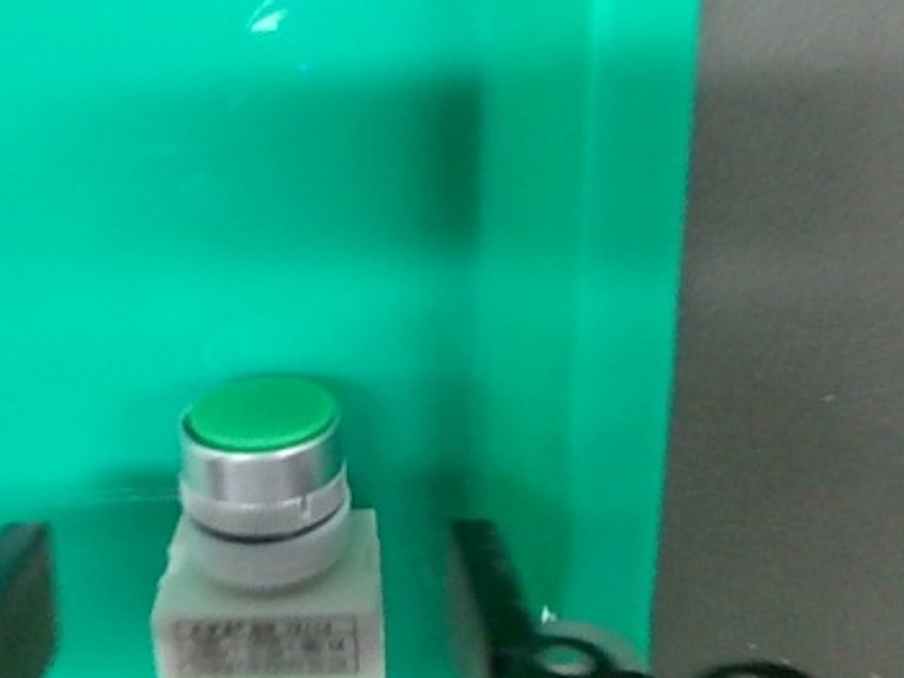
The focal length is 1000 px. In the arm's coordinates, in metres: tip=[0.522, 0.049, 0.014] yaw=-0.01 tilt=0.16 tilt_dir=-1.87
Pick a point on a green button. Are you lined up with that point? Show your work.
Green button: at (258, 414)
Where the gripper would land: (251, 610)
Offset right in the image ~ 0.002 m
Offset up in the image ~ 0.031 m
Image right, in the arm's axes = (cos(yaw), sin(yaw)) = (cos(-0.01), sin(-0.01)) = (1.000, -0.010)
Image up, in the arm's axes = (-sin(yaw), cos(yaw)) = (0.010, 1.000)
Move = offset right * image right + offset up * image up = 0.002 * (1.000, -0.010) + 0.031 * (0.010, 1.000) = (0.002, 0.031) m
Goal = tip + move = (0.522, 0.049) + (0.002, 0.031) = (0.524, 0.080) m
Length of the move = sqrt(0.002**2 + 0.031**2) = 0.031 m
Lined up (within 0.02 m)? 0.031 >= 0.02, so no
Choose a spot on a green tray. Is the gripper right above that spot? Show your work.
Green tray: at (39, 24)
Where the gripper would land: (251, 610)
Offset right in the image ~ -0.033 m
Offset up in the image ~ 0.095 m
Image right, in the arm's axes = (cos(yaw), sin(yaw)) = (cos(-0.01), sin(-0.01)) = (1.000, -0.010)
Image up, in the arm's axes = (-sin(yaw), cos(yaw)) = (0.010, 1.000)
Move = offset right * image right + offset up * image up = -0.033 * (1.000, -0.010) + 0.095 * (0.010, 1.000) = (-0.032, 0.095) m
Goal = tip + move = (0.522, 0.049) + (-0.032, 0.095) = (0.490, 0.144) m
Length of the move = sqrt((-0.032)**2 + 0.095**2) = 0.100 m
Lined up (within 0.02 m)? 0.100 >= 0.02, so no
